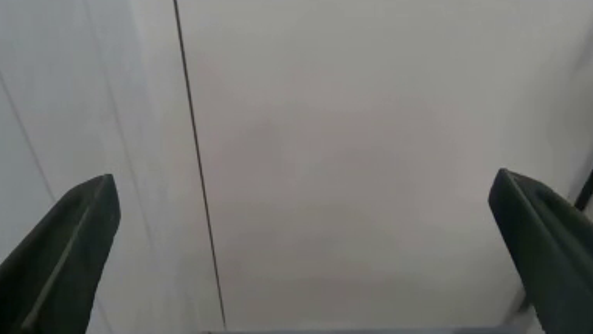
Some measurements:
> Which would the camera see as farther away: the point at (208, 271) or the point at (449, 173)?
point at (208, 271)
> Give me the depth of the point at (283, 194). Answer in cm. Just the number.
55.0
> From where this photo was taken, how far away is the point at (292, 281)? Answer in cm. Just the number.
64.7
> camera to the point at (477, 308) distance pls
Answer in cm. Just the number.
69.2
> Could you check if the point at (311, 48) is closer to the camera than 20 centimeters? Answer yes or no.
No.
